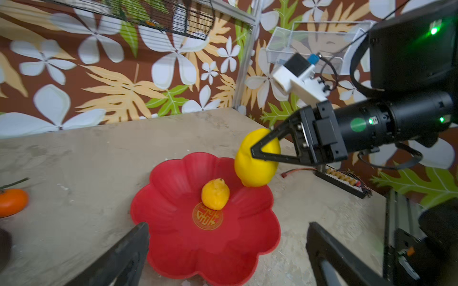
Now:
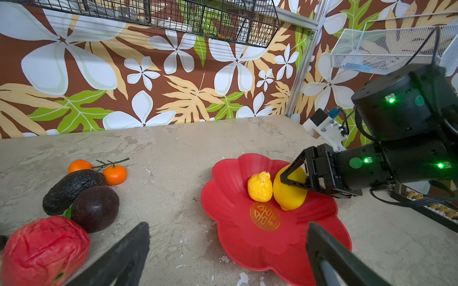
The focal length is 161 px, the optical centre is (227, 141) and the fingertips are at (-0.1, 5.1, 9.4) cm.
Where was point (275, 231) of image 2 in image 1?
[216, 229]
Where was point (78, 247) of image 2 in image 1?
out of view
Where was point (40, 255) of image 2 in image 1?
out of view
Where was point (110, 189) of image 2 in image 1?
[1, 224]
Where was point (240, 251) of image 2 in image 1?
[171, 260]
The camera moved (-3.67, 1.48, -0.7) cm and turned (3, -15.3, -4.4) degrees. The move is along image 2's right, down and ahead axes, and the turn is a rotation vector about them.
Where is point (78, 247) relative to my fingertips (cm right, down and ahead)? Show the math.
Same point in image 1: out of view, so can't triangulate
Depth: about 19.2 cm
Right of the camera: about -17.9 cm
Down from the camera: about 11.9 cm
From the fingertips = (right, down, depth) - fingertips = (-17.9, 11.9, 19.2) - (-0.1, 5.1, 9.4) = (-17.8, 6.8, 9.8) cm
Between the fingers? no
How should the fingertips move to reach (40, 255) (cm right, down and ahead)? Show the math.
Same point in image 1: out of view, so can't triangulate
Depth: about 16.7 cm
Right of the camera: about -19.5 cm
Down from the camera: about 11.1 cm
From the fingertips = (right, down, depth) - fingertips = (-19.5, 11.1, 16.7) - (-0.1, 5.1, 9.4) = (-19.4, 6.0, 7.3) cm
Between the fingers? no
